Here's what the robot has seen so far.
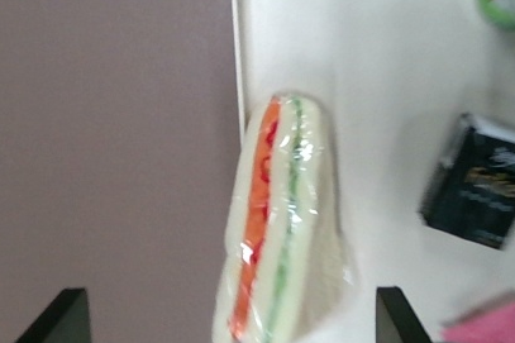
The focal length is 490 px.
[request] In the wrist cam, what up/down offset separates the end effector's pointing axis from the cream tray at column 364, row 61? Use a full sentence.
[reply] In the wrist camera image, the vertical offset of the cream tray at column 364, row 61 from the gripper's pointing line is 7.3 cm up.
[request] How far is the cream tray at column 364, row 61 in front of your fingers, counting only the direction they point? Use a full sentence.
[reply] In the gripper's forward direction, the gap from the tips to the cream tray at column 364, row 61 measures 16.3 cm.
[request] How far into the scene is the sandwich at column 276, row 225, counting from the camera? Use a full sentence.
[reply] The depth of the sandwich at column 276, row 225 is 28.6 cm.
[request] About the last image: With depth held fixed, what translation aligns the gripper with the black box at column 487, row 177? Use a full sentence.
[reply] Depth aside, aligning with the black box at column 487, row 177 needs a move of 14.0 cm to the right and 0.4 cm up.
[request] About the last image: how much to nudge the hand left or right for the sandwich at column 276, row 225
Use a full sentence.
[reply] Taken left-right from the claw, the sandwich at column 276, row 225 is located 1.4 cm to the right.
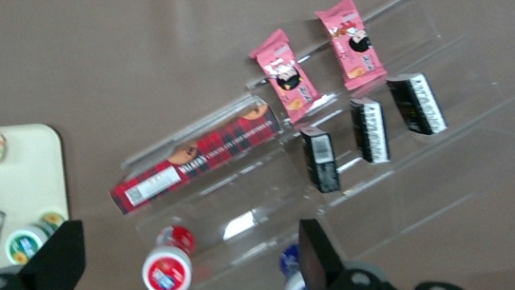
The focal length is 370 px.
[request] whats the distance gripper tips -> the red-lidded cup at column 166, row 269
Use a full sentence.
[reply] The red-lidded cup at column 166, row 269 lies roughly 30.7 cm from the fingertips.
